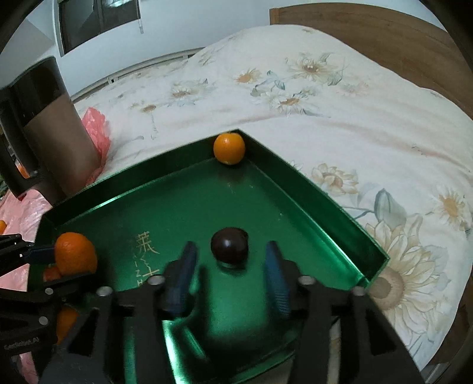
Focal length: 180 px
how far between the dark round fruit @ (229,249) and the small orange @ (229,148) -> ~120 mm
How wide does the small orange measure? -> 38 mm wide.
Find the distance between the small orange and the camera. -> Looks like 198 mm.
